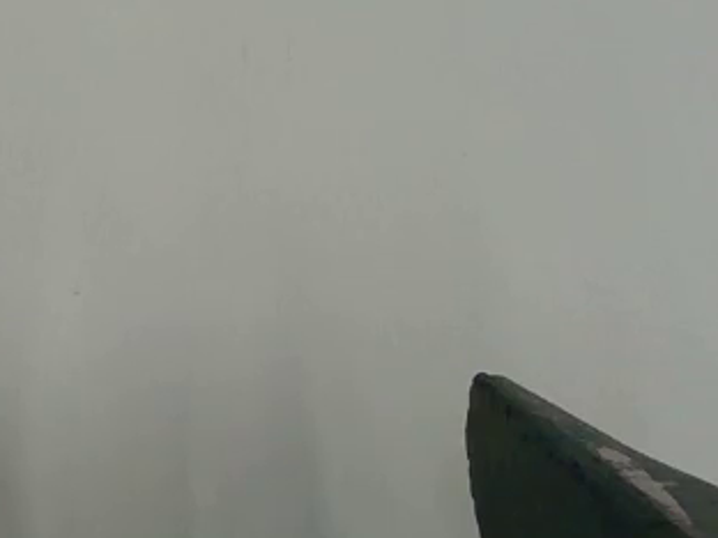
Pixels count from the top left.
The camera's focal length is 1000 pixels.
**Question:** how much behind pixel column 268, row 398 is pixel column 673, row 148
**Answer:** 4.7 cm

**Question:** From the camera's viewpoint, is pixel column 97, row 290 closer in than pixel column 546, row 100? True or false?
**Answer:** True

**Question:** What is the Euclidean distance between pixel column 362, row 323 and pixel column 546, row 100?
**Answer:** 8.0 cm

**Question:** How far into the scene is pixel column 1, row 127, counting from the camera?
**Answer:** 23.4 cm

